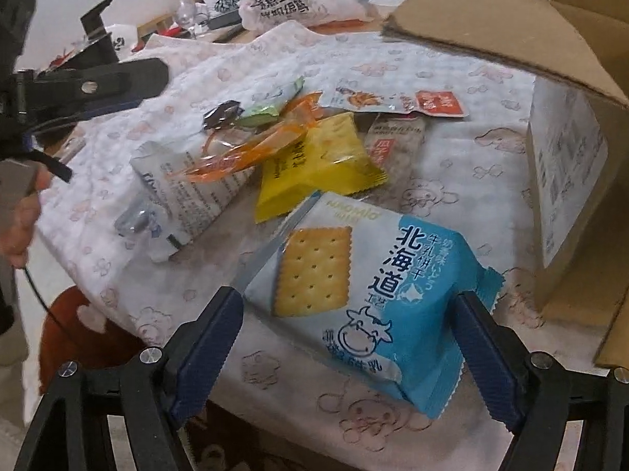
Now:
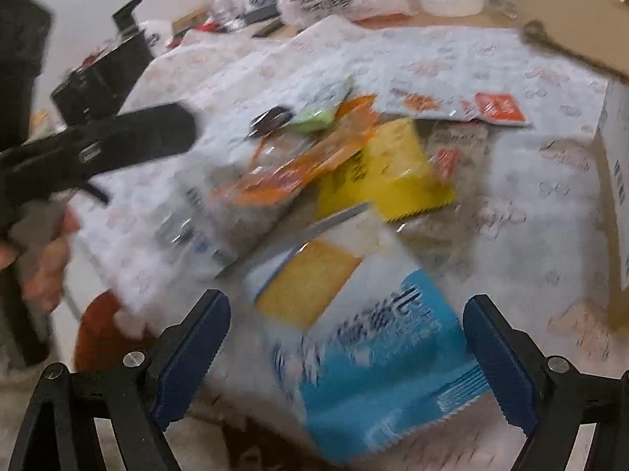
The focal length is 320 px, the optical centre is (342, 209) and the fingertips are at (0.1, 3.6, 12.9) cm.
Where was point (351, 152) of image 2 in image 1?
[291, 138]
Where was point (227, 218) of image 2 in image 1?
[180, 201]
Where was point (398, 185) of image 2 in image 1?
[334, 169]
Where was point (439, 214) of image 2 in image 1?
[371, 194]
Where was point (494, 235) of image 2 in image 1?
[426, 213]
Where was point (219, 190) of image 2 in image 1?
[172, 174]
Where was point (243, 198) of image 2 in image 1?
[194, 180]
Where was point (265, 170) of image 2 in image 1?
[215, 156]
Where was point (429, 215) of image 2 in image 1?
[362, 195]
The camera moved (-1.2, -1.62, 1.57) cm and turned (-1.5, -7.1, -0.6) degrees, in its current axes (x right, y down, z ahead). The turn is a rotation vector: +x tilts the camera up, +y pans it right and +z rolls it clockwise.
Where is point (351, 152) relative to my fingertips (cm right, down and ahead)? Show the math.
Same point in image 1: (291, 138)
Lens distortion: too large to triangulate
Depth ≈ 17.4 cm
Right of the camera = (x - centre x) · depth / focal length = (351 - 342) · 17.4 / 320 = 0.5 cm
Down from the camera = (y - centre y) · depth / focal length = (152 - 209) · 17.4 / 320 = -3.1 cm
From the fingertips = (right, down, depth) - fingertips = (0.5, -3.1, 17.4) - (0.1, 3.6, 12.9) = (0.4, -6.7, 4.5) cm
Is that point where the fingertips would close? no
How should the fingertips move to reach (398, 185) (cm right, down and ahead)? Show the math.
Same point in image 1: (334, 169)
Lens distortion: small
Without the rotation = (334, 169) rotated by (1.5, 7.1, 0.6) degrees = (374, 160)
Disparity in y = 160 - 185 = -25 px
Pixels from centre = 160 - 209 = -49 px
Depth = (focal length · move down - pixels from centre · move ahead) / disparity = (320 · (-1.62) - (-49) · 1.57) / (-25) = (-518.4 - (-76.93)) / (-25) = -441.47 / (-25) = 17.7 cm
Right of the camera = (x - centre x) · depth / focal length = (398 - 342) · 17.7 / 320 = 3.1 cm
Down from the camera = (y - centre y) · depth / focal length = (185 - 209) · 17.7 / 320 = -1.3 cm
From the fingertips = (right, down, depth) - fingertips = (3.1, -1.3, 17.7) - (0.1, 3.6, 12.9) = (3.0, -4.9, 4.8) cm
Is that point where the fingertips would close? no
